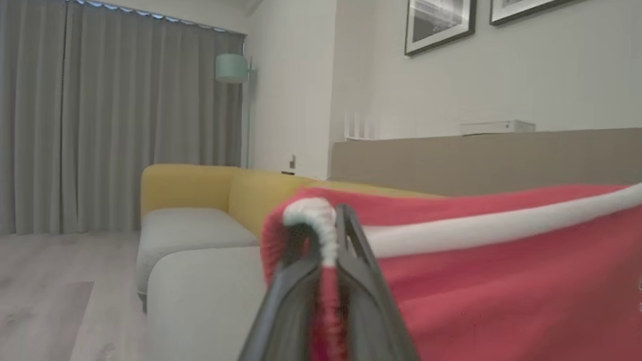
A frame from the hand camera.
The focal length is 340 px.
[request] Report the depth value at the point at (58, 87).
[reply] 299 cm
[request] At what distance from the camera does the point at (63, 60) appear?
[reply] 299 cm
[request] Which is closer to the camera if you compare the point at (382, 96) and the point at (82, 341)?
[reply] the point at (82, 341)
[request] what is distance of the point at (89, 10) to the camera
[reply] 306 cm
